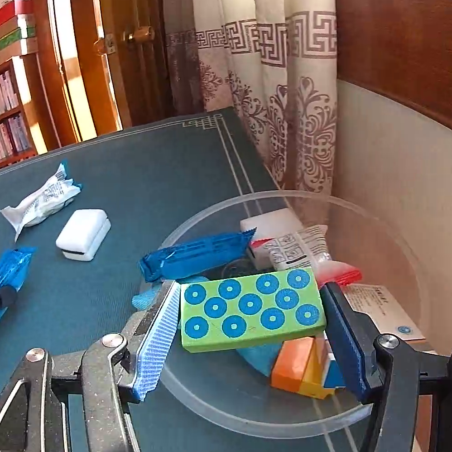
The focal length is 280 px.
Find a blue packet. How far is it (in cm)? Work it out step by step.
Pixel: (199, 255)
Edge pixels: (195, 239), (204, 272)
Apparent size = sqrt((204 - 195)^2 + (272 - 239)^2) = 34 px
Actual size: about 2.6 cm
Depth = focal length * actual size / apparent size = 280 * 2.6 / 34 = 21.4 cm
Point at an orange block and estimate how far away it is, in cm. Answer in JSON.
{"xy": [294, 363], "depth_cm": 15.0}
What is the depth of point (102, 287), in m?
0.243
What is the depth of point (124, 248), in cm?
28.5
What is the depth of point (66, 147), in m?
0.535
